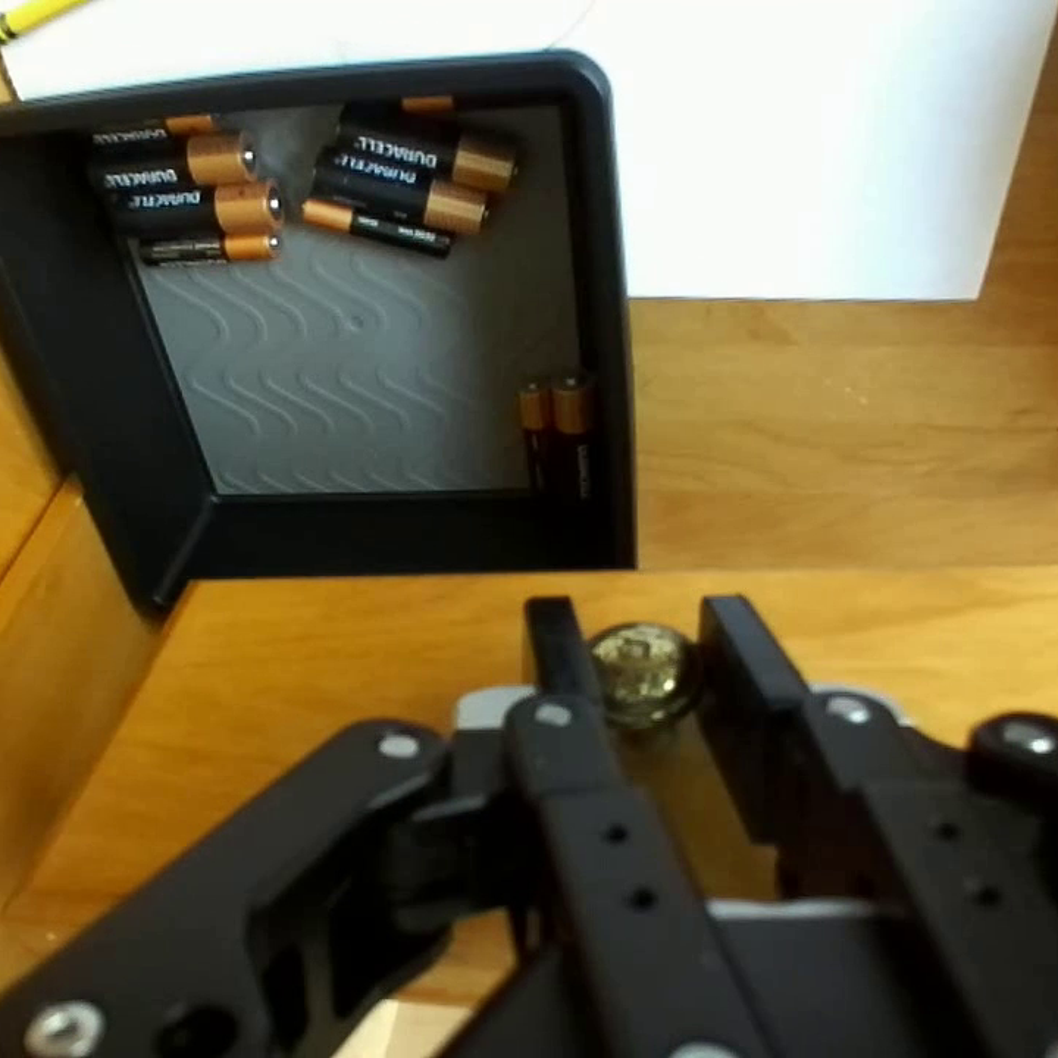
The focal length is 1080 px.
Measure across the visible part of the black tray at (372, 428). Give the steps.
Real span ≈ 17.8 cm
Edge pixels: (9, 363), (627, 301)
Span in pixels = √((627 - 9)² + (363 - 301)²) = 621 px
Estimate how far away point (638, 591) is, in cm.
19.6
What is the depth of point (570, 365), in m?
0.333
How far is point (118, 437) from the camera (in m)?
0.344
